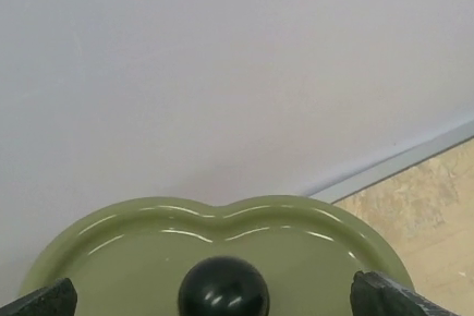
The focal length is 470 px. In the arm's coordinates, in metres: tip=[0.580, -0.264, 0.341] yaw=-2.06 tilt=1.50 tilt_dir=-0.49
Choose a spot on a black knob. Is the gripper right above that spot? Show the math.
Black knob: at (223, 300)
Spot straight below the gripper: (221, 283)
Error right in the image ≈ 0.002 m
Error up in the image ≈ -0.008 m
Image right, in the arm's axes = (cos(yaw), sin(yaw)) = (cos(-2.06), sin(-2.06)) = (-0.470, -0.883)
Image up, in the arm's axes = (-sin(yaw), cos(yaw)) = (0.883, -0.470)
Move = error right · image right + error up · image up = 0.002 · (-0.470, -0.883) + (-0.008) · (0.883, -0.470) = (-0.008, 0.002) m
Target = tip + move = (0.580, -0.264) + (-0.008, 0.002) = (0.572, -0.262) m
Distance to move = √((-0.008)² + 0.002²) = 0.008 m
Lined up (within 0.02 m)? 0.008 < 0.02, so yes
